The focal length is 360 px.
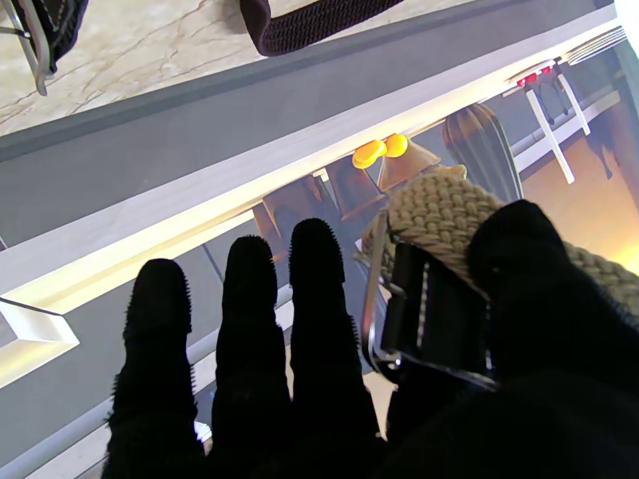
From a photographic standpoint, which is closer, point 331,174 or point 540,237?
point 540,237

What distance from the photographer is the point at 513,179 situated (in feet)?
1.92

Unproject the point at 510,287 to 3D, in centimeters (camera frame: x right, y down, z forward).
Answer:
(3.6, 0.9, 6.9)

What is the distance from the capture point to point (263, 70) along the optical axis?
16.41 inches

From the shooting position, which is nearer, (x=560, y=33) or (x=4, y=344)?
(x=4, y=344)

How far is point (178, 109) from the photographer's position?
0.37 metres

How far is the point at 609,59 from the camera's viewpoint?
0.80m

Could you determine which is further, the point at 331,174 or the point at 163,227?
the point at 331,174

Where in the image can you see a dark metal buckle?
(417, 319)

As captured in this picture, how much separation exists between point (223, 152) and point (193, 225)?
85 millimetres

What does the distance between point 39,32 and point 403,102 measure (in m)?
0.44

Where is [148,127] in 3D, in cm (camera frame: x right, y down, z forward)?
(-16.6, -10.9, 35.1)

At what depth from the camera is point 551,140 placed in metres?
0.65

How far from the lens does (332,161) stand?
436mm

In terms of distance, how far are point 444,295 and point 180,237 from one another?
306 mm

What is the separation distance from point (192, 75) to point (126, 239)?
17.6 cm

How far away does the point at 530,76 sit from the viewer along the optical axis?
657 mm

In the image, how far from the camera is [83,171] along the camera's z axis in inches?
12.67
